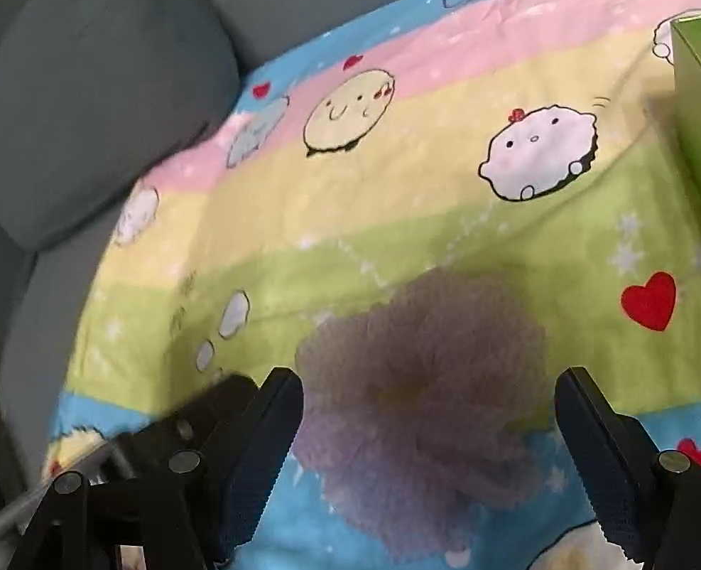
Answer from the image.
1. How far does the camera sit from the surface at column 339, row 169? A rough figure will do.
0.31 m.
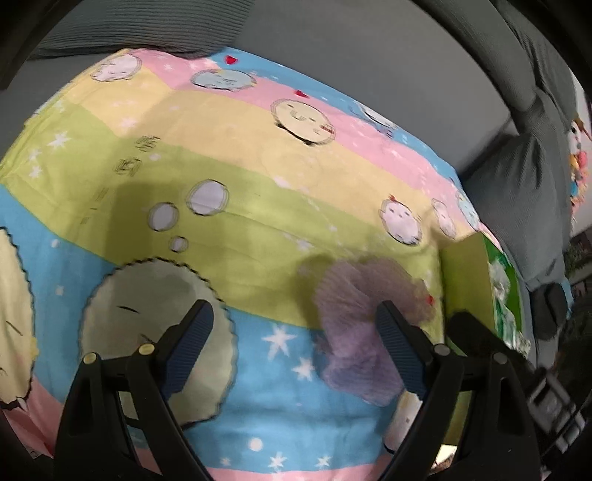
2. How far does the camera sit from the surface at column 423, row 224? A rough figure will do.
0.28 m.
